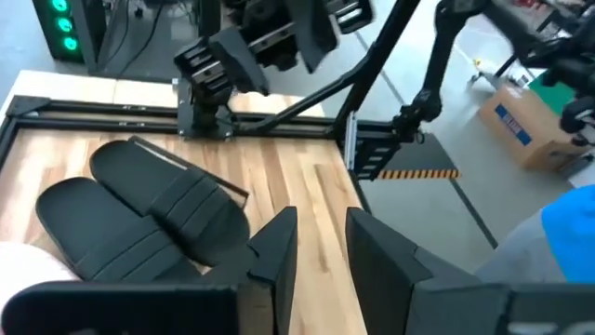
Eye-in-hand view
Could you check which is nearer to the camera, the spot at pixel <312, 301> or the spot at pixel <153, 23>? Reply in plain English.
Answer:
It's the spot at pixel <312, 301>.
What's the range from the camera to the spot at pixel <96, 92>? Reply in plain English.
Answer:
About 71.3 centimeters.
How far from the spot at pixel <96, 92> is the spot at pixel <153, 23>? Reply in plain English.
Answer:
Somewhere around 186.1 centimeters.
